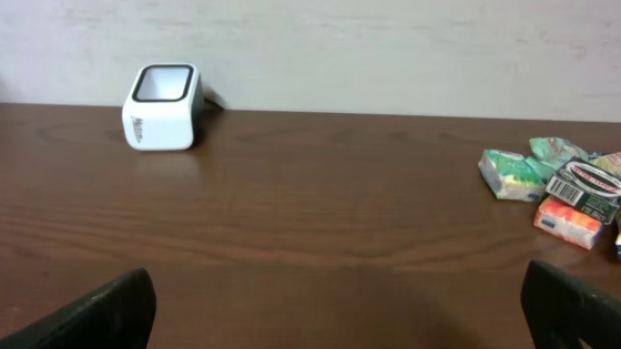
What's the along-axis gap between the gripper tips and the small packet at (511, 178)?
About 29 centimetres.

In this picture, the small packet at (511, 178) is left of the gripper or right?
Right.

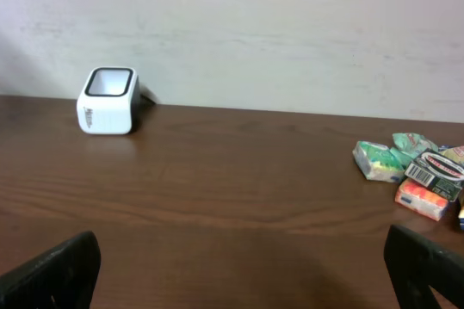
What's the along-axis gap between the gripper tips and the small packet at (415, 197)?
About 23 centimetres.

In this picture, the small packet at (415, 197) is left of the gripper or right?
Right.

